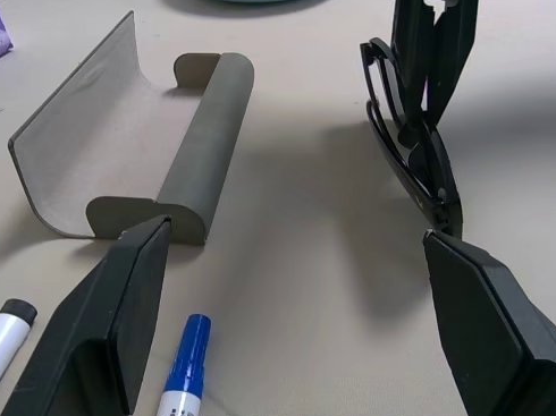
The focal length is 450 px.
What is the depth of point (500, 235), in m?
0.215
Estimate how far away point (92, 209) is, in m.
0.213
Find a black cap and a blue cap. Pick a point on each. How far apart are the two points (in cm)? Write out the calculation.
Black cap: at (16, 307), depth ≈ 18.3 cm
Blue cap: at (185, 378), depth ≈ 15.9 cm
Difference across the image ≈ 7.6 cm
Depth difference = 18.3 - 15.9 = 2.4 cm
Total distance = √(difference across the image² + depth difference²) = √(7.6² + 2.4²) = 8.0 cm
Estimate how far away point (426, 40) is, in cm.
21.0
